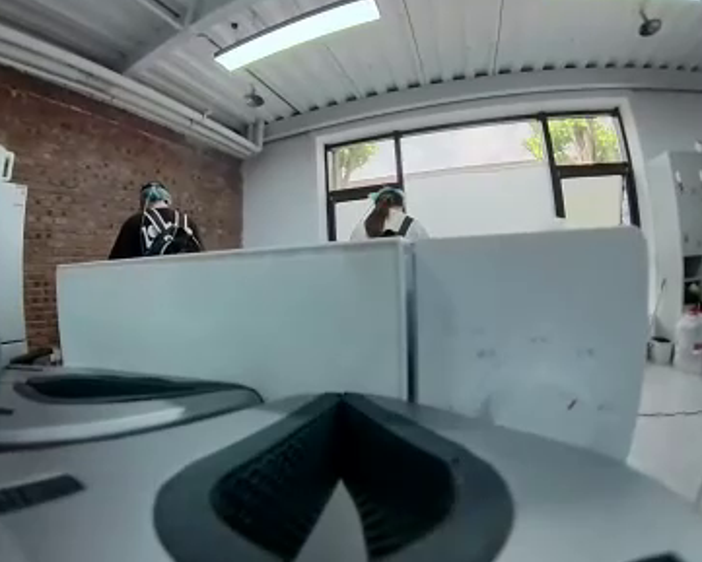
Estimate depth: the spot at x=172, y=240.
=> 124 centimetres
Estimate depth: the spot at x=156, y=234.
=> 122 centimetres
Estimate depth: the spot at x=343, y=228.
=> 334 centimetres
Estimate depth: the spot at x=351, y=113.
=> 287 centimetres
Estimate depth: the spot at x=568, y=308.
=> 10 centimetres
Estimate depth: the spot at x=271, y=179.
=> 336 centimetres
